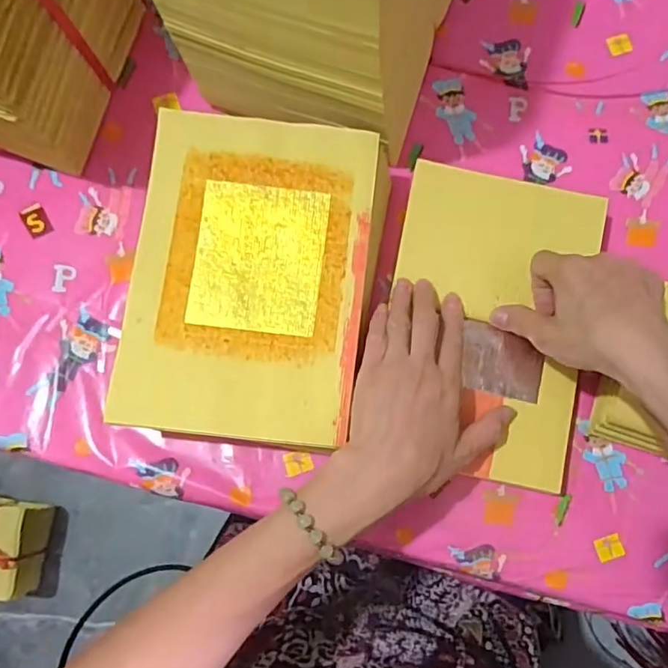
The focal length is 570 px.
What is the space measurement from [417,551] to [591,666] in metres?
0.741

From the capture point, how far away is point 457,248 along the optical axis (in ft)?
1.459

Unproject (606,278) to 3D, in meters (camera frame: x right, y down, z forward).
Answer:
(0.178, -0.035, 0.359)

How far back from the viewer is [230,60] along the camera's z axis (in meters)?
0.451

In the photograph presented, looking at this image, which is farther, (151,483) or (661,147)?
(661,147)

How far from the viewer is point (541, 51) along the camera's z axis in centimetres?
51.5

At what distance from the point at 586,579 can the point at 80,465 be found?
392 mm

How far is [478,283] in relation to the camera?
1.430 ft

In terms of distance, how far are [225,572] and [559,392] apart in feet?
0.876

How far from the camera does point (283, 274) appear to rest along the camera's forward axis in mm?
422

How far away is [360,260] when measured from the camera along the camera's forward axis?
0.420 m

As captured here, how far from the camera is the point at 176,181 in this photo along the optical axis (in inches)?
17.35

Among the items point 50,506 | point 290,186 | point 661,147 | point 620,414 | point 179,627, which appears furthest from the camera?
point 50,506

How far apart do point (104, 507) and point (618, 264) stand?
3.630ft

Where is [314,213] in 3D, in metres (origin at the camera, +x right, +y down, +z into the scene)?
(-0.012, -0.085, 0.431)

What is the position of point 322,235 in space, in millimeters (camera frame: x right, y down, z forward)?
(-6, -69, 427)

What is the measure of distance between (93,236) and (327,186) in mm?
195

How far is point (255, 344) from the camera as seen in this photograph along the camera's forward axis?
0.408 meters

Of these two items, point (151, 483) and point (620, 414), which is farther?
point (151, 483)

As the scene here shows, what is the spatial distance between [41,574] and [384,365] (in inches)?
41.90

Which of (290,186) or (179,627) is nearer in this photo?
(179,627)

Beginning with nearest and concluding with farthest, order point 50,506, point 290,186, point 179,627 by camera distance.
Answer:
point 179,627, point 290,186, point 50,506

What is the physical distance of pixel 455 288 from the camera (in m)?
0.438
